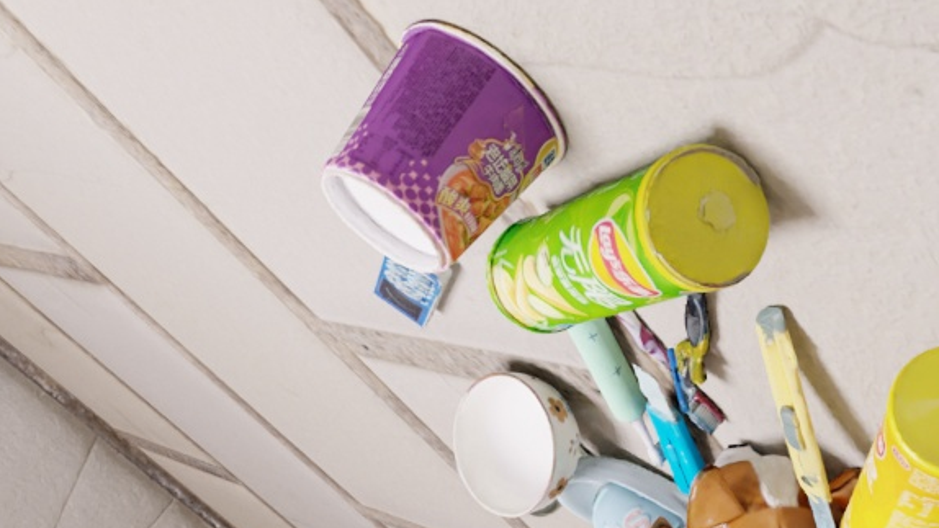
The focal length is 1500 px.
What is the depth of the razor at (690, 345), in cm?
90.8
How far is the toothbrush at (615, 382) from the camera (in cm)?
104.8
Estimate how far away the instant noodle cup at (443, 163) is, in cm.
81.4
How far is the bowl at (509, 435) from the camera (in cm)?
118.5
